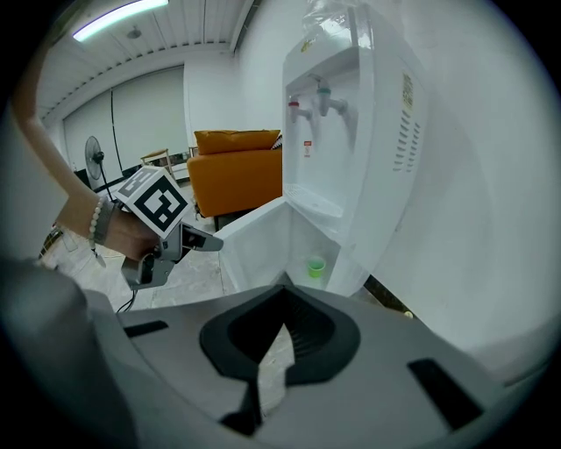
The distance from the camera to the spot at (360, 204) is 200 millimetres.
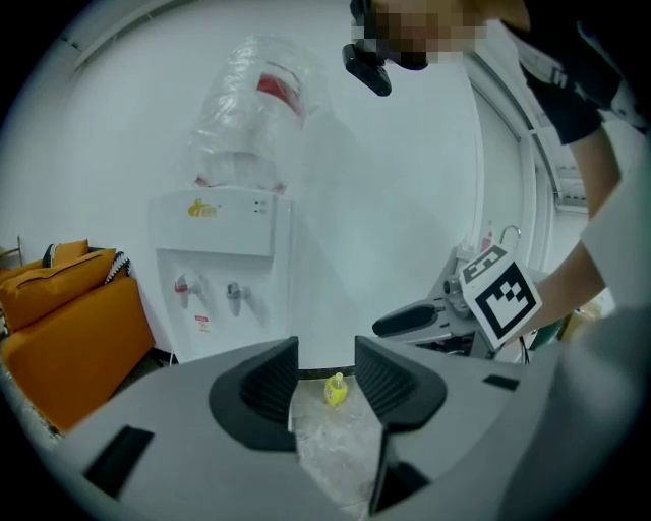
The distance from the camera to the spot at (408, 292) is 676 millimetres.
